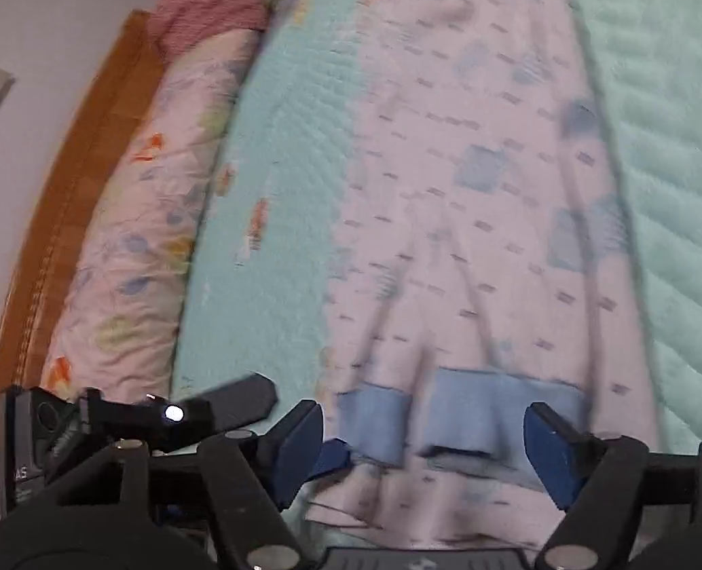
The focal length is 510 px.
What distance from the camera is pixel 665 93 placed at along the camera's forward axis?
0.166 m

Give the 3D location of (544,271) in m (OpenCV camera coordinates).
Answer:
(0.078, -0.006, 0.196)

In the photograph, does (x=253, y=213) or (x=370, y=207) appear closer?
(x=370, y=207)

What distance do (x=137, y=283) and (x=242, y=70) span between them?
0.661 m

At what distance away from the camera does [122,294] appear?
3.182 feet

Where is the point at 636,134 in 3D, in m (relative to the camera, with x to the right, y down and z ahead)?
(0.114, -0.063, 0.176)

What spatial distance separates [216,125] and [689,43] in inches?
46.16

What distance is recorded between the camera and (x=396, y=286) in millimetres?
295

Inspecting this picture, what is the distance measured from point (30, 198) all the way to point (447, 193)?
182.3cm

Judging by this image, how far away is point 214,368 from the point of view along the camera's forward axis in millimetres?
705

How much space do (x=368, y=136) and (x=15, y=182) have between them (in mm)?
1732

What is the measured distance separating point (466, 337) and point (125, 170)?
1196 millimetres

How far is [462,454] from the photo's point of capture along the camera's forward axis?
21.2 cm

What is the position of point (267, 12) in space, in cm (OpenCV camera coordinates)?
(-27.8, -82.2, 137.5)

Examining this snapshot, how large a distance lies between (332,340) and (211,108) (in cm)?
101.2

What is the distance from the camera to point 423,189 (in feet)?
0.971

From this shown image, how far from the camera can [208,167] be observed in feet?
3.745

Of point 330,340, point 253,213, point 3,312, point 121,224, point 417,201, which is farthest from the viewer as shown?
point 3,312

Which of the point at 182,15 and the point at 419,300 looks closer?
the point at 419,300

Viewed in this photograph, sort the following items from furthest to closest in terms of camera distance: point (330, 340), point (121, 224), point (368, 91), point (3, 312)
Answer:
point (3, 312) → point (121, 224) → point (368, 91) → point (330, 340)

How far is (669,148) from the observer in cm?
16.0

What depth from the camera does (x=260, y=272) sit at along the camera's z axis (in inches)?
24.57
